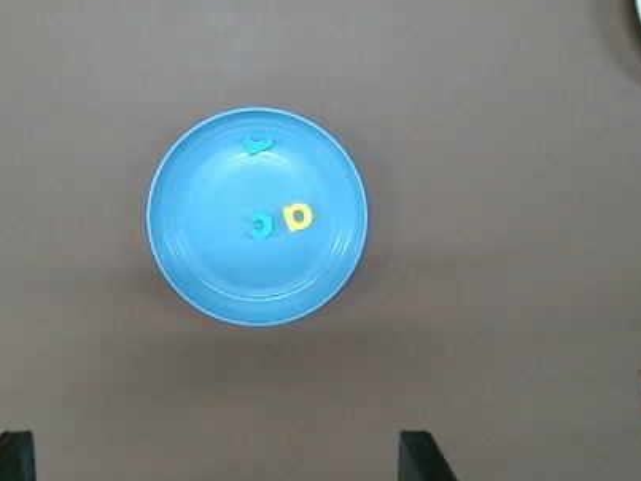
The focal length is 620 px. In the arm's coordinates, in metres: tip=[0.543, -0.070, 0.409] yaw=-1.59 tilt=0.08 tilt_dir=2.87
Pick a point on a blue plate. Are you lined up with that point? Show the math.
Blue plate: pixel (258, 195)
Where the gripper would land: (255, 206)
Gap right in the picture ≈ 0.003 m
Gap up in the picture ≈ 0.010 m
Picture right, in the arm's axes = (cos(yaw), sin(yaw)) = (cos(-1.59), sin(-1.59)) = (-0.019, -1.000)
Picture up, in the arm's axes = (-sin(yaw), cos(yaw)) = (1.000, -0.019)
Move = gap right × picture right + gap up × picture up = 0.003 × (-0.019, -1.000) + 0.010 × (1.000, -0.019) = (0.010, -0.003) m
Target = tip + move = (0.543, -0.070) + (0.010, -0.003) = (0.553, -0.073) m
Length of the move = √(0.010² + (-0.003)²) = 0.010 m
Lined up (within 0.02 m)? 0.010 < 0.02, so yes
